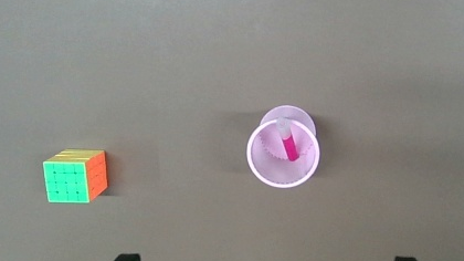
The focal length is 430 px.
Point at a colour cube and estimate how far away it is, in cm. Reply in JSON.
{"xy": [74, 174], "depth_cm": 58.9}
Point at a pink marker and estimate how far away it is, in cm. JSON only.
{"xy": [283, 124], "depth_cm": 53.3}
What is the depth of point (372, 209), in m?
0.647
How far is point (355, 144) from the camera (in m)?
0.625
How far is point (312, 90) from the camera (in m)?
0.609
